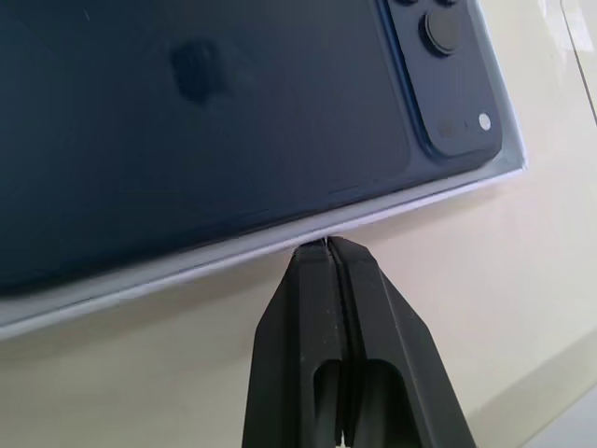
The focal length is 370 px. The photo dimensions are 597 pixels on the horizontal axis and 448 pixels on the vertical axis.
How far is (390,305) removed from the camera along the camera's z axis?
6.9cm

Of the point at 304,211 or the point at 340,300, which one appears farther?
the point at 304,211

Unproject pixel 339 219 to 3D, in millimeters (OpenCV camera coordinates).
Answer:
(13, -1, 106)

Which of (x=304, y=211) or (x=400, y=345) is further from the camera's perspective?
(x=304, y=211)

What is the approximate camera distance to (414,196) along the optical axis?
122 millimetres

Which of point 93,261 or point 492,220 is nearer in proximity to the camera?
point 93,261

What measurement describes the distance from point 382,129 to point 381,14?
3.7 centimetres

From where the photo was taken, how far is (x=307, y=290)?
0.230 ft

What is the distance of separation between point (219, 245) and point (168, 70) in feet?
0.146

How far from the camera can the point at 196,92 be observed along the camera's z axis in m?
0.090

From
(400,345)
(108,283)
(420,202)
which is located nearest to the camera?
(400,345)

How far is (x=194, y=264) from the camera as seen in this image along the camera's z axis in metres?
0.092

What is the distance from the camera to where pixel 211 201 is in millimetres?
89

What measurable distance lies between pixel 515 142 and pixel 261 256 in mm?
124

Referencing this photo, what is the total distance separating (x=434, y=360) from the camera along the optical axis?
0.062m

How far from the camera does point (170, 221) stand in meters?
0.086

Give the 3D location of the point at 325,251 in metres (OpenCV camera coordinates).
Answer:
(0.007, 0.006, 0.084)

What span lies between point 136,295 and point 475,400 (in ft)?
0.447

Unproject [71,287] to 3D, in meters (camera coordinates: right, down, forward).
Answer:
(-0.050, 0.015, 0.082)

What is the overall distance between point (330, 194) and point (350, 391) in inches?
2.12

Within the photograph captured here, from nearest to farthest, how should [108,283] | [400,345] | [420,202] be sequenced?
[400,345] → [108,283] → [420,202]

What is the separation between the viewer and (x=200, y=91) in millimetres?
91

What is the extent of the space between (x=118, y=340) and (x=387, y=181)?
87 mm
